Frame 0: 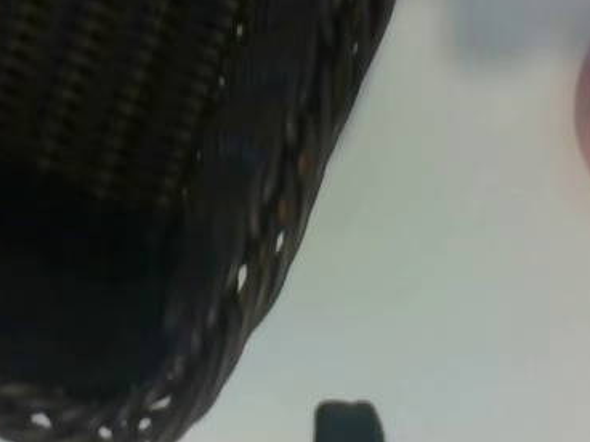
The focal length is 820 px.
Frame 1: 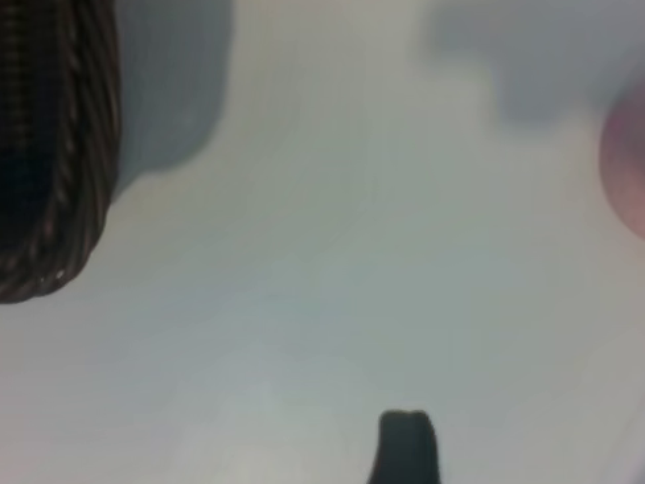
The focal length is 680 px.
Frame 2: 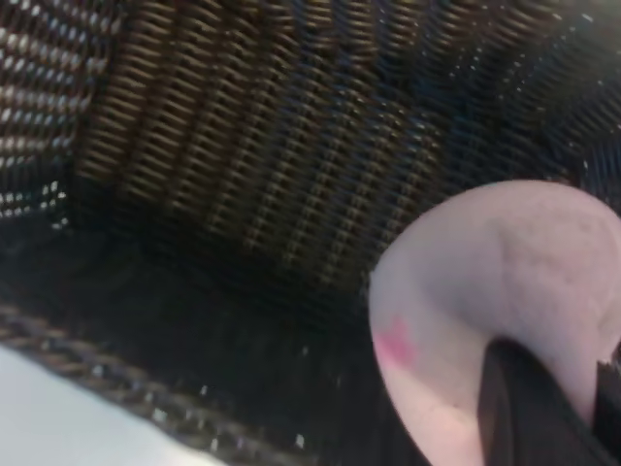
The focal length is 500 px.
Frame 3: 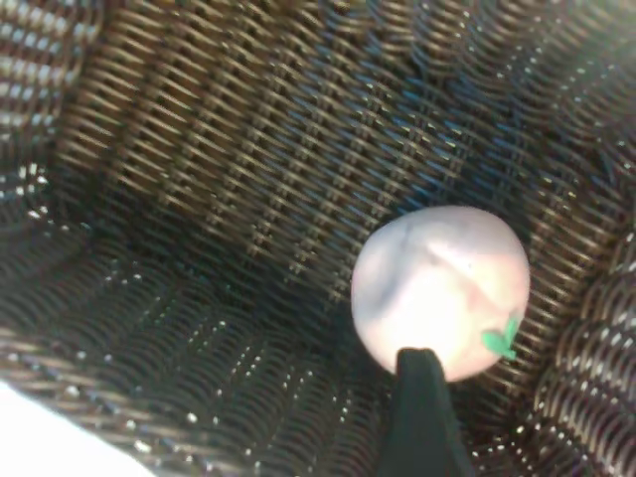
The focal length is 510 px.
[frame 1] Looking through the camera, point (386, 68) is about 11.7 inches away.
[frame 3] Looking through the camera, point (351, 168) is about 10.0 inches away.
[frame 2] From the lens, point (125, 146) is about 11.9 inches away.
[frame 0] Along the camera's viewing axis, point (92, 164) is 11.4 inches out.
